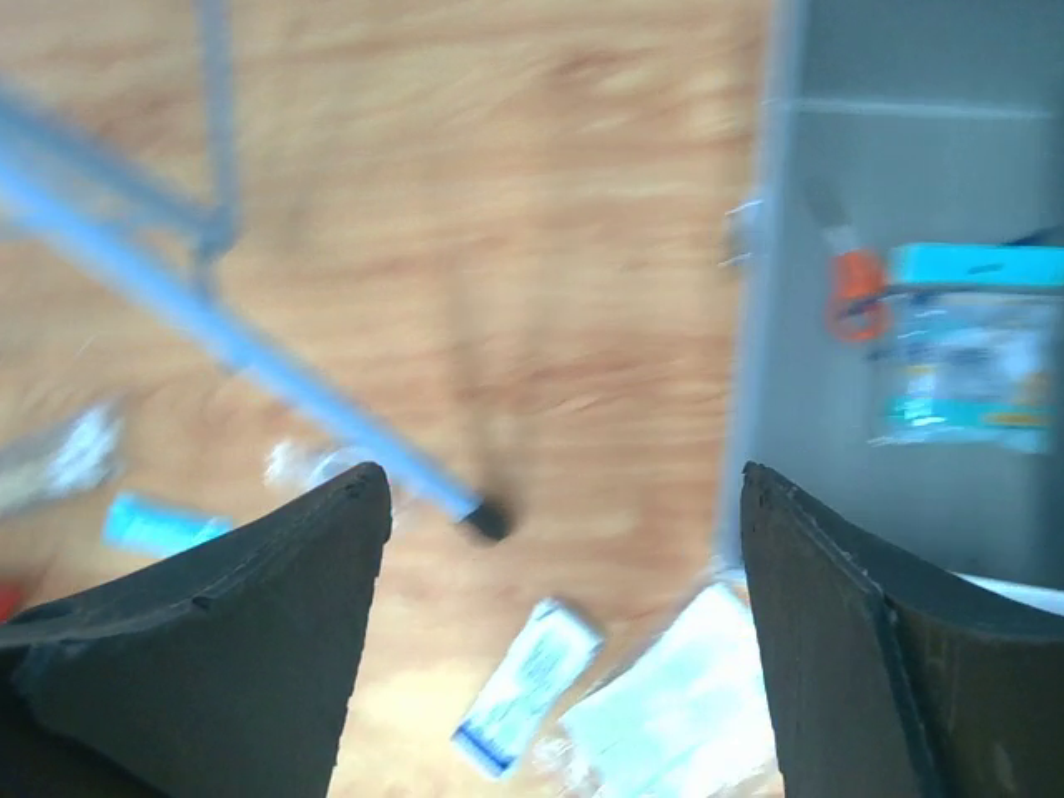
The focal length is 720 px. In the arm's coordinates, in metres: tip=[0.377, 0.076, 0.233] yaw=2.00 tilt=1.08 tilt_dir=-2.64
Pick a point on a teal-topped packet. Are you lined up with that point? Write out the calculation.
Teal-topped packet: at (970, 356)
Going straight down, the gripper lands at: (640, 514)
Gap right in the image ≈ 0.160 m
Gap up in the image ≈ 0.072 m
Image right, in the arm's axes = (cos(yaw), sin(yaw)) = (cos(2.00), sin(2.00)) = (-0.416, 0.909)
Image up, in the arm's axes = (-sin(yaw), cos(yaw)) = (-0.909, -0.416)
Move = gap right × image right + gap up × image up = 0.160 × (-0.416, 0.909) + 0.072 × (-0.909, -0.416) = (-0.132, 0.115) m
Target = tip + move = (0.377, 0.076) + (-0.132, 0.115) = (0.245, 0.191) m
Distance to move = √((-0.132)² + 0.115²) = 0.175 m
Lined up (within 0.02 m)? 0.175 ≥ 0.02, so no
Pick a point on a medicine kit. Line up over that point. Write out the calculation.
Medicine kit: at (918, 185)
Going straight down, the gripper lands at: (640, 514)
Gap right in the image ≈ 0.147 m
Gap up in the image ≈ 0.166 m
Image right, in the arm's axes = (cos(yaw), sin(yaw)) = (cos(2.00), sin(2.00)) = (-0.416, 0.909)
Image up, in the arm's axes = (-sin(yaw), cos(yaw)) = (-0.909, -0.416)
Move = gap right × image right + gap up × image up = 0.147 × (-0.416, 0.909) + 0.166 × (-0.909, -0.416) = (-0.212, 0.065) m
Target = tip + move = (0.377, 0.076) + (-0.212, 0.065) = (0.165, 0.141) m
Distance to move = √((-0.212)² + 0.065²) = 0.222 m
Lined up to begin with (within 0.02 m)? 0.222 ≥ 0.02, so no
